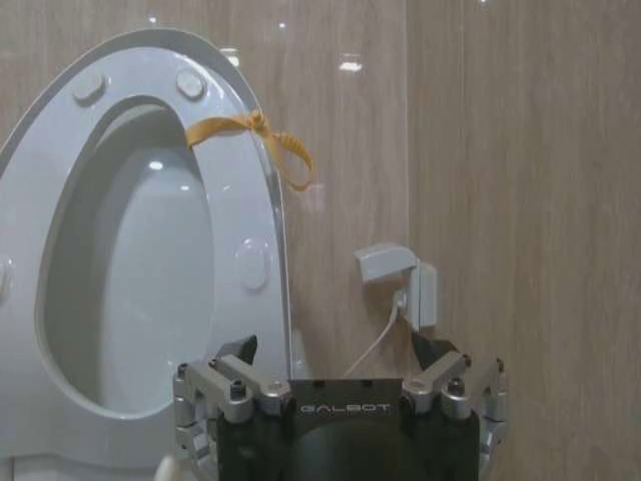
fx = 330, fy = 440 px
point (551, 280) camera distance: 0.33 m
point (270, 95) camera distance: 0.71 m
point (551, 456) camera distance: 0.33 m
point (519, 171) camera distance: 0.38 m
